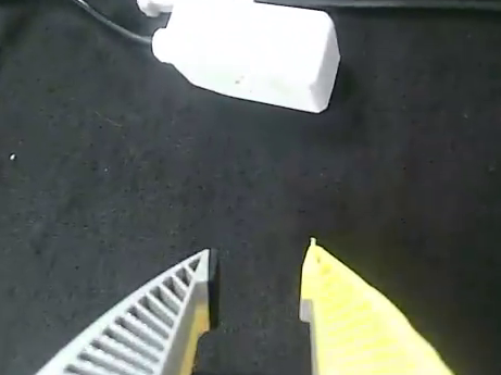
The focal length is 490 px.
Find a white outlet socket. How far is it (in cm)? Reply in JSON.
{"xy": [250, 42], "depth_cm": 18.3}
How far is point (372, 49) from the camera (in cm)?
20.3
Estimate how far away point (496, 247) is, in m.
0.18
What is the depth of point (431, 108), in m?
0.19
